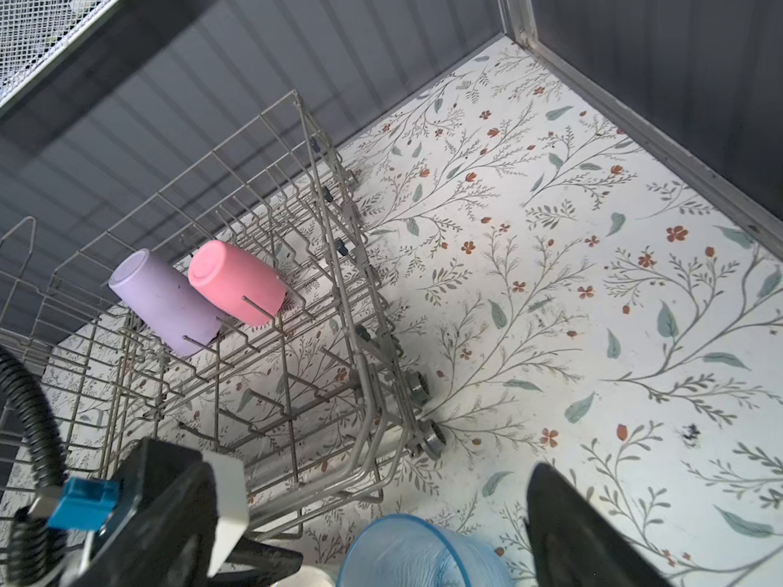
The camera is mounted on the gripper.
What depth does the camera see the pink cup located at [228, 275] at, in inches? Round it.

18in

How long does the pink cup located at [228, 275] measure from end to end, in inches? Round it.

5in

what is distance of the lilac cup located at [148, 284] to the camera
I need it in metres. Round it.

0.47m

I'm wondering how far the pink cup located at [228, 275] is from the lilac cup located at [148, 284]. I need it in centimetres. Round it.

11cm

